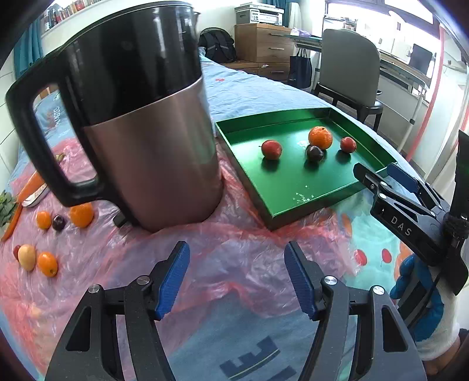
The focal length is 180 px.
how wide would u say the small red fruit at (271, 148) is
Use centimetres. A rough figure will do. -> 3 cm.
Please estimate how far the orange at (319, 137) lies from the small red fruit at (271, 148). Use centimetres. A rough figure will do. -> 10 cm.
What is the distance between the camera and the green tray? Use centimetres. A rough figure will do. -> 24 cm.
